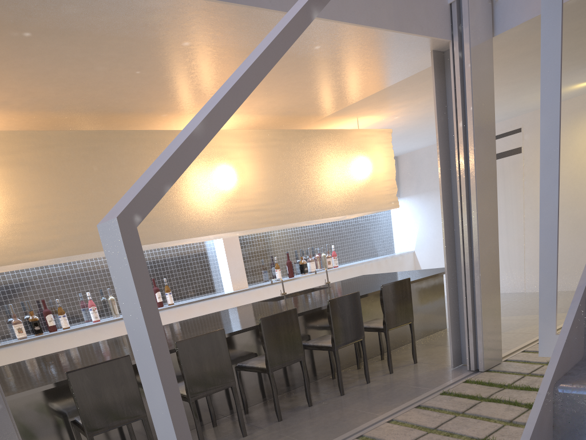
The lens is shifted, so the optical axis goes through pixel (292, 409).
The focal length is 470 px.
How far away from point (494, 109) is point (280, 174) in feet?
3.11

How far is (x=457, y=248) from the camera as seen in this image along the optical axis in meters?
1.99

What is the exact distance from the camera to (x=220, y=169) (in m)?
2.06

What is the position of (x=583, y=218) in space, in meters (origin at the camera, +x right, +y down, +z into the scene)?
(1.98, -1.30, 3.21)

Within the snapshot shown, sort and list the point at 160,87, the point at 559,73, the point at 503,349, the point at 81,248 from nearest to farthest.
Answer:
1. the point at 559,73
2. the point at 160,87
3. the point at 81,248
4. the point at 503,349

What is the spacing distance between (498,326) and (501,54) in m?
1.10

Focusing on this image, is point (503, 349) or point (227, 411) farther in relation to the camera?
point (503, 349)

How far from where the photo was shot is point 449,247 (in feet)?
6.48

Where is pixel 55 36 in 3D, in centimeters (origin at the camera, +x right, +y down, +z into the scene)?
(-59, -93, 117)

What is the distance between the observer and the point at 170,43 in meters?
1.32

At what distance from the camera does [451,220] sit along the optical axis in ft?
6.42

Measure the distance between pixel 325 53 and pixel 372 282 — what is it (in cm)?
126

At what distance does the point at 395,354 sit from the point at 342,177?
0.97 metres

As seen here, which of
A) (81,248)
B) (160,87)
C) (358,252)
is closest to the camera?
(160,87)

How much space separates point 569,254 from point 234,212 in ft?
8.36

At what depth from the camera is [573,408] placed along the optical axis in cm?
58

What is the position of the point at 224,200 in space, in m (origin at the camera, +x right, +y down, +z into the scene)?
(-0.30, -0.93, 2.10)

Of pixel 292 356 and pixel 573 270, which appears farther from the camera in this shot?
pixel 573 270

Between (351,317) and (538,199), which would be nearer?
(351,317)

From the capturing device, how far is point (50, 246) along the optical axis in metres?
1.71

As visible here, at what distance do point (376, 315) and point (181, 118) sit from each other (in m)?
1.30

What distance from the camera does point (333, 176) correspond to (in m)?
2.45

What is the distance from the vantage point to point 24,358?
99.8 inches
